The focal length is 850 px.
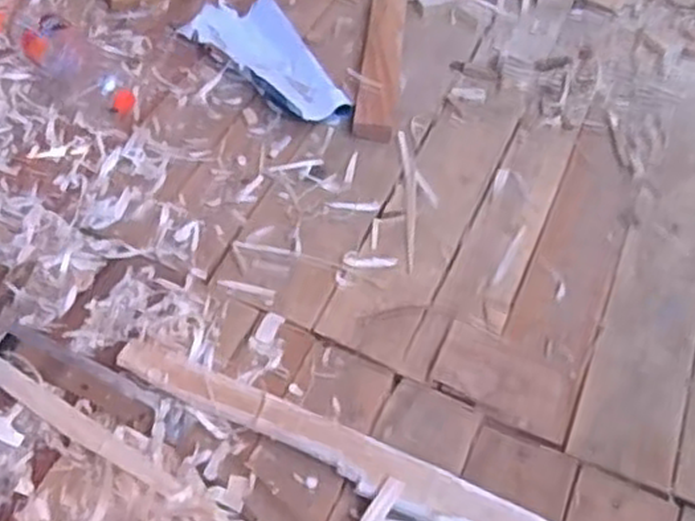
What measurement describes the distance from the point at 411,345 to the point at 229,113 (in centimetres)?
37.4

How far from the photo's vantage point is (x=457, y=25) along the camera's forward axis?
115.5 centimetres

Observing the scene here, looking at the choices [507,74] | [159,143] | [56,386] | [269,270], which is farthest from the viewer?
[507,74]

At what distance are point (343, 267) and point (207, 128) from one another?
0.834 ft

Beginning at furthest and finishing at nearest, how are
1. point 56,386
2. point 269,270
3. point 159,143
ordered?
point 159,143 → point 269,270 → point 56,386

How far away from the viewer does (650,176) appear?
102.2 cm

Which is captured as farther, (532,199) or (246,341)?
(532,199)

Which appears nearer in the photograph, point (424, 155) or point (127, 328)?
point (127, 328)

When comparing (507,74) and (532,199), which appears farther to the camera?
(507,74)

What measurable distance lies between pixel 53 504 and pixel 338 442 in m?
0.24

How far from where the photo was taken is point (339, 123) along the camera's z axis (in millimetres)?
1023

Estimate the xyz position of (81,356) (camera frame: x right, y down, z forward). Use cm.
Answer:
(-24.9, 8.9, 79.4)

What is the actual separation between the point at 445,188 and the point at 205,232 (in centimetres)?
27.9

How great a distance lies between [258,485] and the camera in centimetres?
72.9

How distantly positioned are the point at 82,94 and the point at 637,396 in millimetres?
695

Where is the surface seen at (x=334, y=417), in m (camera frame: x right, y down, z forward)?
(-0.014, 0.142, 0.798)

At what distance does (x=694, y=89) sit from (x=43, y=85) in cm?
82.7

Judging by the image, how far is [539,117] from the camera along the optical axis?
41.76 inches

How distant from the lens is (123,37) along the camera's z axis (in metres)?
1.09

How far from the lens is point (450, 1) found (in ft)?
3.87

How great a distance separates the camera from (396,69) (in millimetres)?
1065

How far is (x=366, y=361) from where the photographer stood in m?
0.83

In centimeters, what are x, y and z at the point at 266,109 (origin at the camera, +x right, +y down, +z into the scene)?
(-10.0, -18.6, 102.7)
